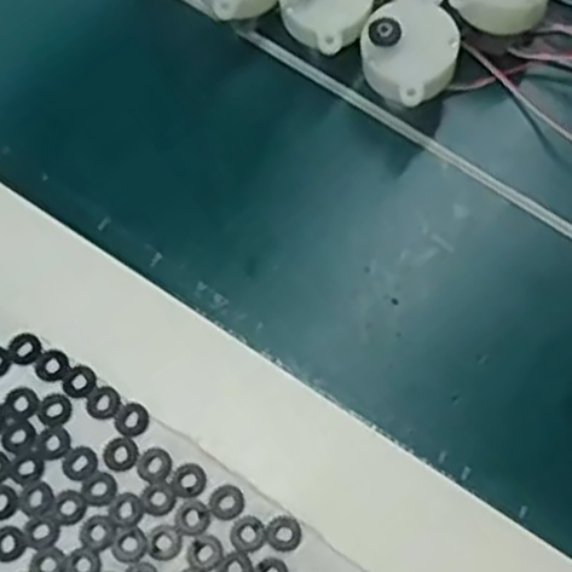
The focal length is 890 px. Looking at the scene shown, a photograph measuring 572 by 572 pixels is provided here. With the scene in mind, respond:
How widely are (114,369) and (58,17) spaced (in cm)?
14.0

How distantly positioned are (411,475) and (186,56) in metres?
0.171

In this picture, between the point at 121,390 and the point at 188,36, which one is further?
the point at 188,36

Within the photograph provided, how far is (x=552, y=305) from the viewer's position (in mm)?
289

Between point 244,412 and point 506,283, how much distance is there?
96 millimetres

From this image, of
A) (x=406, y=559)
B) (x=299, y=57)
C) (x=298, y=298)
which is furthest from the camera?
(x=299, y=57)

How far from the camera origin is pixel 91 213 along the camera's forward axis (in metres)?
0.309

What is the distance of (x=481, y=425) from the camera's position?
275 millimetres

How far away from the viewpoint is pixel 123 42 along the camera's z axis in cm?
33.8

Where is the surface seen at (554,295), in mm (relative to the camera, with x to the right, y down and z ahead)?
(89, 3, 290)

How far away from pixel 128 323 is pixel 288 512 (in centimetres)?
8.0

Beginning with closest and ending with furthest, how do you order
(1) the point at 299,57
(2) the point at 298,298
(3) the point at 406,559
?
(3) the point at 406,559 < (2) the point at 298,298 < (1) the point at 299,57

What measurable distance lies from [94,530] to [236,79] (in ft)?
0.539

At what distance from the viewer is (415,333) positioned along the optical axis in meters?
0.287

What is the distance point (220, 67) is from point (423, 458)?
0.521 ft

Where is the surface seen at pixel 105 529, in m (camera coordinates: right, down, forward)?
(-0.053, 0.073, 0.266)

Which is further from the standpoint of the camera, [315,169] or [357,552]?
[315,169]

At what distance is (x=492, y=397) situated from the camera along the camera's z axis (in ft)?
0.913

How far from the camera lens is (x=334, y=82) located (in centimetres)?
32.6

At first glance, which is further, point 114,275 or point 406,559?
point 114,275

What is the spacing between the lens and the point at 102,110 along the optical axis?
327mm

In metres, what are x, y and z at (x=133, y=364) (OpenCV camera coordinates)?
(-0.048, 0.025, 0.286)

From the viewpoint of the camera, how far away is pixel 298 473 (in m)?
0.270
